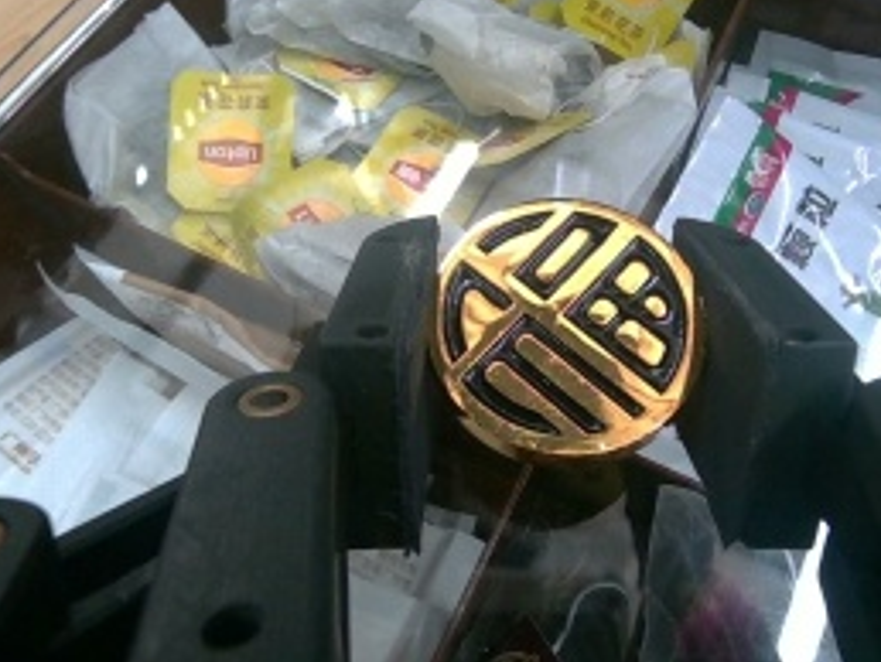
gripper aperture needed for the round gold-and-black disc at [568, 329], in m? 0.032 m
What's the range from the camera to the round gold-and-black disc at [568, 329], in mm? 90 mm
